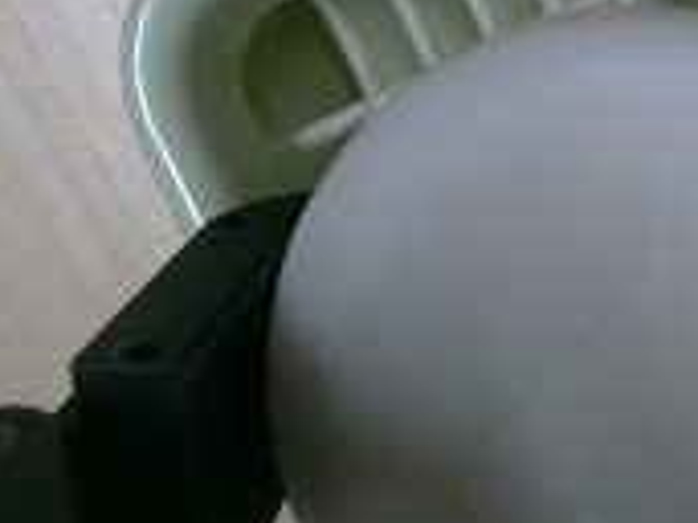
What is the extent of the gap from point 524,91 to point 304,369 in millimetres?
30

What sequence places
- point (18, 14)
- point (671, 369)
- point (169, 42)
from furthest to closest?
point (18, 14), point (169, 42), point (671, 369)

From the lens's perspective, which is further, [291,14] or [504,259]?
[291,14]

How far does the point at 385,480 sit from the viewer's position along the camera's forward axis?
2.93 inches

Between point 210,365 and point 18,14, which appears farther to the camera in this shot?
point 18,14

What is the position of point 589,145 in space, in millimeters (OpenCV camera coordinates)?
(19, -9, 66)

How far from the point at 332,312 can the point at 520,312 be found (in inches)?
0.63

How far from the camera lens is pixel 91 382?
0.234 feet

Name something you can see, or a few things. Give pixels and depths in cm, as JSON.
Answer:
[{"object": "pale green tray", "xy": [275, 2], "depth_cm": 10.8}]

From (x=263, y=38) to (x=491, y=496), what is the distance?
0.235 feet

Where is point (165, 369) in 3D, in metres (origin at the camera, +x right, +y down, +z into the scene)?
(-0.013, 0.008, 0.070)

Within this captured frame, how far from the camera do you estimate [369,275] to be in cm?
7.3

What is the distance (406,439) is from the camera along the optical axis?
0.239 feet

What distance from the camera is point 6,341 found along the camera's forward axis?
15.6 centimetres

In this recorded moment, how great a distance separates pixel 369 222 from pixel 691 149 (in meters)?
0.026

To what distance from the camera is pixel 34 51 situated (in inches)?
5.64

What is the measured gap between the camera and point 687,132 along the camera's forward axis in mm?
64

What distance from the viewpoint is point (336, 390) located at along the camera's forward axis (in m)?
0.075
